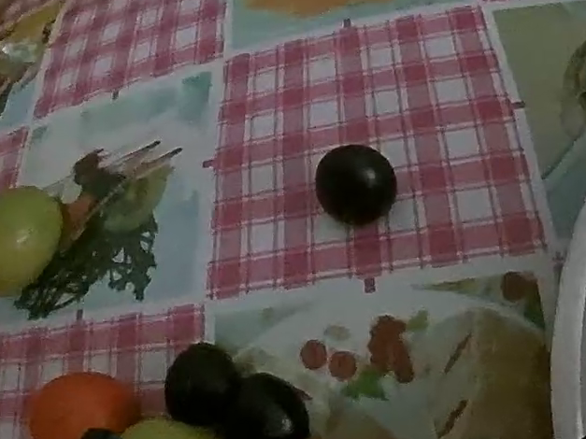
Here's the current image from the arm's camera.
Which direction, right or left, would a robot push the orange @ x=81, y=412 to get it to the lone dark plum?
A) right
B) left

A) right

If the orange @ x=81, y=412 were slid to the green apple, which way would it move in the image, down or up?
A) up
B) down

A) up

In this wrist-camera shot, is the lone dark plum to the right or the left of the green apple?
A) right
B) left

A) right

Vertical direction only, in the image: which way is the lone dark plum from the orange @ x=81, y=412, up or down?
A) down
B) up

B) up

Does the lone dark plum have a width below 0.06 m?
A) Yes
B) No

A) Yes

